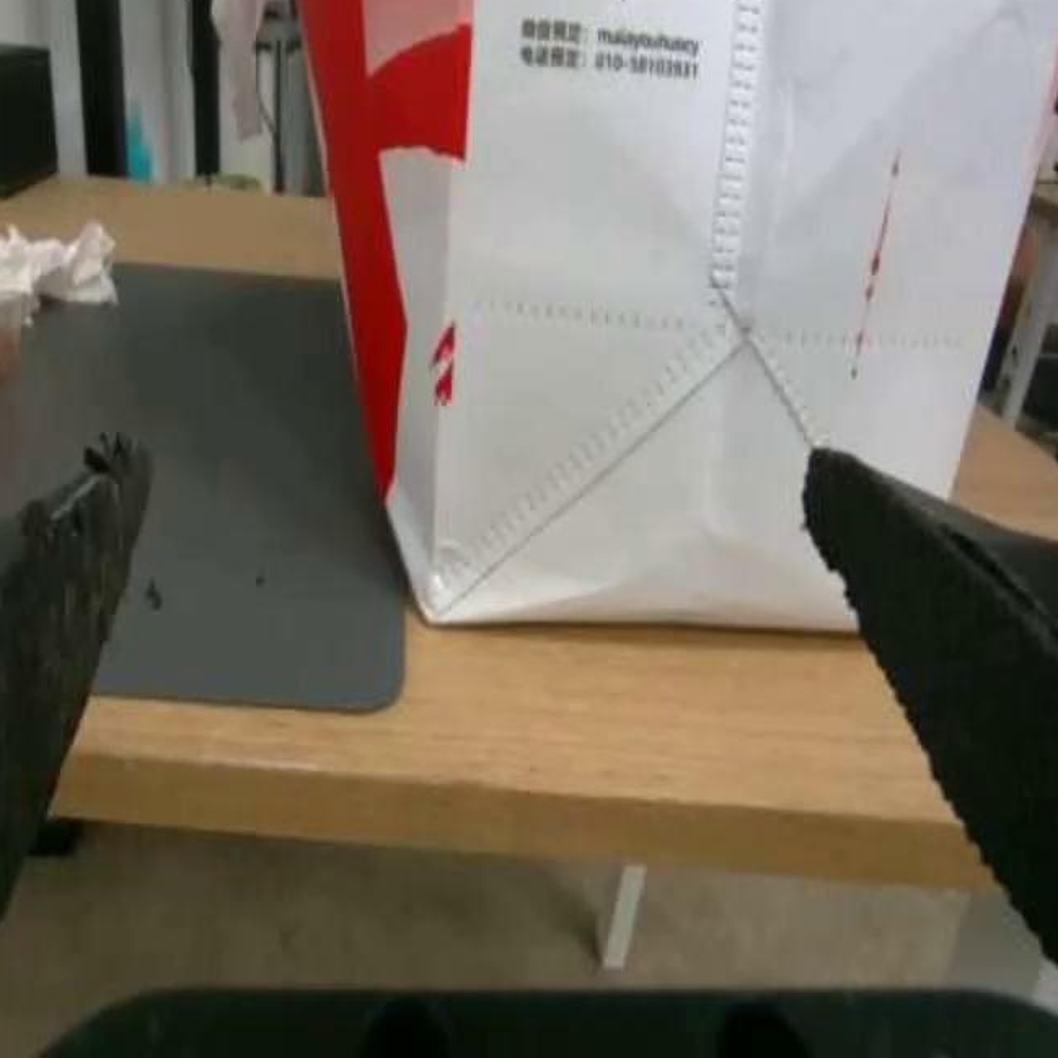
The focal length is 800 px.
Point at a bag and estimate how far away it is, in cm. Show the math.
Pixel: (705, 243)
Endpoints: (343, 258), (1011, 258)
Apparent span = 1011 - 343 = 668 px
Real span ~ 24.1 cm
Distance = focal length * real span / apparent span = 800 * 24.1 / 668 = 28.9 cm
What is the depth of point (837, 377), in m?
0.279
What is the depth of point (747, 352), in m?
0.277
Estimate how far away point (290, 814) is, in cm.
25.6
